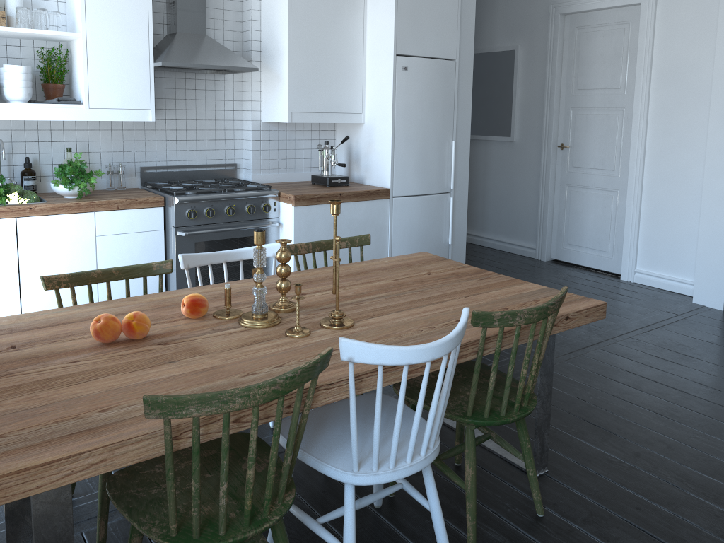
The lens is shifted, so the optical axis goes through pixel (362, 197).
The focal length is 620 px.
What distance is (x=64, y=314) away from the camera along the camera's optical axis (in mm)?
2074

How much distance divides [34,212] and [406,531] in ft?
8.32

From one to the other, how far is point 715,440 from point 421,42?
296cm

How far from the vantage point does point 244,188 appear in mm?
4007

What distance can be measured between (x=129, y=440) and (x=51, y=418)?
8.6 inches

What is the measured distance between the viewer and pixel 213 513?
4.89 ft

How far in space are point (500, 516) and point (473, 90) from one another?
5.11m

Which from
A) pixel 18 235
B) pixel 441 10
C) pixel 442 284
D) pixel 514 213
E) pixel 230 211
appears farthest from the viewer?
pixel 514 213

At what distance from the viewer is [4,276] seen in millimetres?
3335

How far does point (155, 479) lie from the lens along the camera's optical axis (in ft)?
5.33

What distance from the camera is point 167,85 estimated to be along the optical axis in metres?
4.23

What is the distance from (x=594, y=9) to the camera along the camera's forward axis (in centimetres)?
550

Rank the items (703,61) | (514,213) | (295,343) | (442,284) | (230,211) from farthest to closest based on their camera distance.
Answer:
1. (514,213)
2. (703,61)
3. (230,211)
4. (442,284)
5. (295,343)

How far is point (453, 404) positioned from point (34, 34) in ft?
9.86

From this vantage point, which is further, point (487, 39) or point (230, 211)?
point (487, 39)

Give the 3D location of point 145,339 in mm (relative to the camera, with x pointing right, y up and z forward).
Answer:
(-653, -429, 1877)

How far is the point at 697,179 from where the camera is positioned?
489cm

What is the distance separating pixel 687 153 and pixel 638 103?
22.7 inches

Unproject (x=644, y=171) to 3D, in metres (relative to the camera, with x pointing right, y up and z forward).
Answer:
(2.38, 0.22, 5.24)

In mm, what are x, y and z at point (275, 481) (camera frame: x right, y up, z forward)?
(-226, -742, 1624)

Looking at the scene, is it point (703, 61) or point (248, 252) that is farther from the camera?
point (703, 61)

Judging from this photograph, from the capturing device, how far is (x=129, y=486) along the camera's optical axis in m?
1.59
